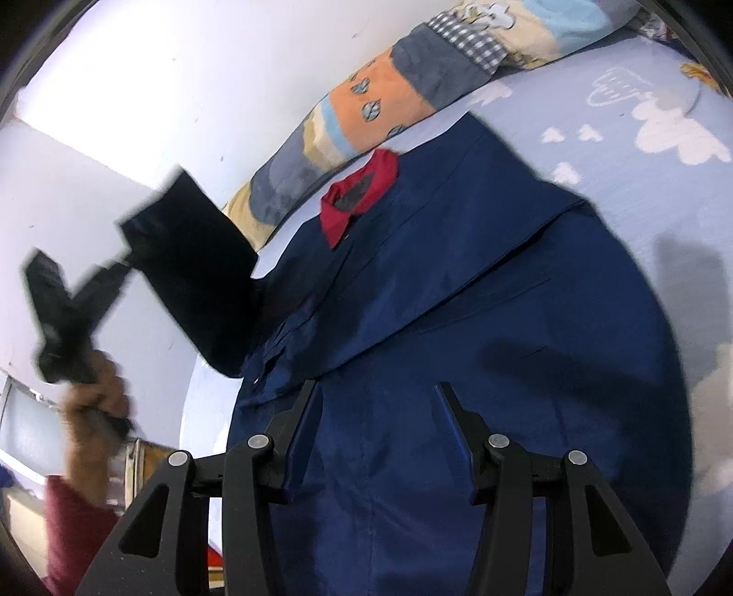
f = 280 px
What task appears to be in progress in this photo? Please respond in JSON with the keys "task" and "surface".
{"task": "folding or arranging a garment", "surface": "bed"}

Give the depth of the large navy jacket seen at (x=457, y=284) relative to the camera. Measure in cm. Roughly is fine. Format: JSON
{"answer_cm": 22}

How far off is the red collar seen at (x=358, y=193) from the large navy jacket seen at (x=457, y=284)? Measure in cm. Roughly is fine. Format: JSON
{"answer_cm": 28}

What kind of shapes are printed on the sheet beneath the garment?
The sheet is printed with pale, cloud-like shapes.

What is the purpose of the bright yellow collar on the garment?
The collar is red, not yellow.

